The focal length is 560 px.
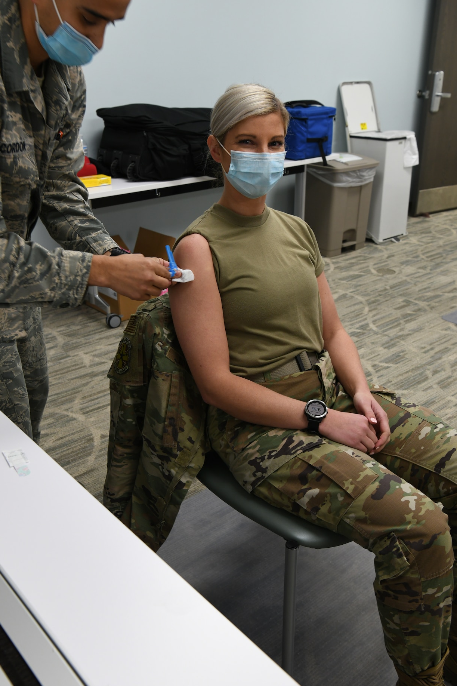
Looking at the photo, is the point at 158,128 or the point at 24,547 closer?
the point at 24,547

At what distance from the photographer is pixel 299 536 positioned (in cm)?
104

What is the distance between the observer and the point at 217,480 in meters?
1.21

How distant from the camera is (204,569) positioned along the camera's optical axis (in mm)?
1567

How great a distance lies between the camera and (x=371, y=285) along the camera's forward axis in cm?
373

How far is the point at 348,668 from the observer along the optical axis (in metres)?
1.29

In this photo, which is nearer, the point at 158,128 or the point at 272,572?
the point at 272,572

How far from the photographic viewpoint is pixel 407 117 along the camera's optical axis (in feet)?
17.5

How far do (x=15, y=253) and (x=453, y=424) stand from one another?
1.81 metres

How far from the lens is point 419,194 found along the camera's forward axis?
17.4 ft

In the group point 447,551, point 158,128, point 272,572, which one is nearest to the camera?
point 447,551

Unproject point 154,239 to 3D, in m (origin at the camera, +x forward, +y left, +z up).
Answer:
(3.49, 0.46, 0.65)

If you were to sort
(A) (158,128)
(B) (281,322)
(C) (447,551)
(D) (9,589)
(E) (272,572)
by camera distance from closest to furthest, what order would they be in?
(D) (9,589) < (C) (447,551) < (B) (281,322) < (E) (272,572) < (A) (158,128)

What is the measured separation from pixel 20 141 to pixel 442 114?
16.7 feet

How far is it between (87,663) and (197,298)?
0.73m

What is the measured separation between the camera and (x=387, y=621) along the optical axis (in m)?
1.04

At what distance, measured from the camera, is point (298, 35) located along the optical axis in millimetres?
4144

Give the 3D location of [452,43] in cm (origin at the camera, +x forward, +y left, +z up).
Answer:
(500, -203, 271)

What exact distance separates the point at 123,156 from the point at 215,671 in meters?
3.02

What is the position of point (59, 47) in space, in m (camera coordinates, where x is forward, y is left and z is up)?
(1.07, 0.33, 0.57)

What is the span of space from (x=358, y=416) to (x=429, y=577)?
330mm

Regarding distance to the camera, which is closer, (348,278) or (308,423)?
(308,423)

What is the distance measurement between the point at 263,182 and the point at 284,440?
23.2 inches
